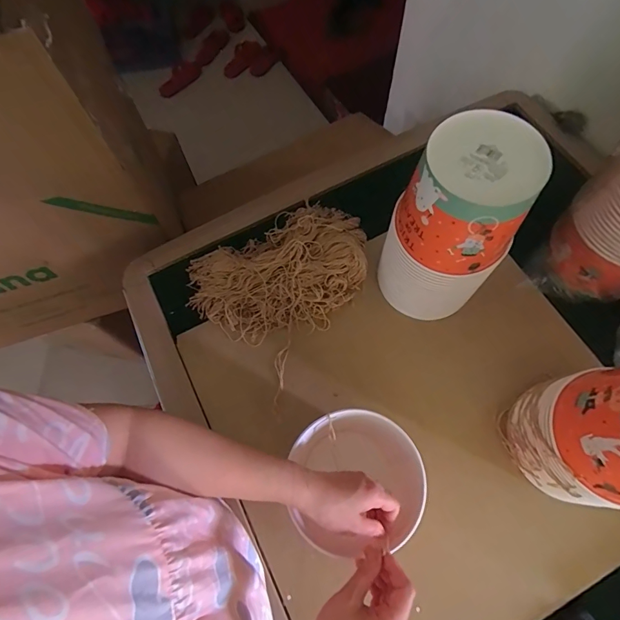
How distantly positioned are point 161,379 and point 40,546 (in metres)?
0.619

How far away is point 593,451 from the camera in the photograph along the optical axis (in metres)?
0.433

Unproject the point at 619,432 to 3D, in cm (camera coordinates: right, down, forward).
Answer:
(30.5, 12.1, 39.9)

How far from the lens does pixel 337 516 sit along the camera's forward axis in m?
0.419

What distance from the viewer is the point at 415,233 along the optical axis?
1.645 ft

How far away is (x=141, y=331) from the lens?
2.602 feet

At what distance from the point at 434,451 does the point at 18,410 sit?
53.4cm

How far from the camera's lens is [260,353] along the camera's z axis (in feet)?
2.176

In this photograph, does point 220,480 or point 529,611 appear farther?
point 529,611

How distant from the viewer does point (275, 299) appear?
66.5 centimetres

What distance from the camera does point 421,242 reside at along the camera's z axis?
0.502 metres

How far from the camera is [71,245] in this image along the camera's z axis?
76.7 cm

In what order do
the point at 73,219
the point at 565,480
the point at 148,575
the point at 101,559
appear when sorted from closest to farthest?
the point at 101,559
the point at 148,575
the point at 565,480
the point at 73,219

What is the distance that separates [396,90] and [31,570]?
1414 millimetres

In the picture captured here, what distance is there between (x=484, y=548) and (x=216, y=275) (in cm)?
57.0

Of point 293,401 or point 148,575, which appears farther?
point 293,401

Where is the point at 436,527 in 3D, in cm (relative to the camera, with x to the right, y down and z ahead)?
(17.8, 30.7, 56.7)

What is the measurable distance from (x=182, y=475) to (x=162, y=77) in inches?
79.61

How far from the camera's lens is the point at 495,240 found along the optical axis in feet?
1.512

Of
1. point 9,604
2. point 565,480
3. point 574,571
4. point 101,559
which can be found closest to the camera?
point 9,604

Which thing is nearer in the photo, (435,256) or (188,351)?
(435,256)

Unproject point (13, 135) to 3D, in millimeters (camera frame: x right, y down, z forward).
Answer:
(-420, -248, 549)

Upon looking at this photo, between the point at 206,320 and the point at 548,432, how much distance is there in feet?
1.745
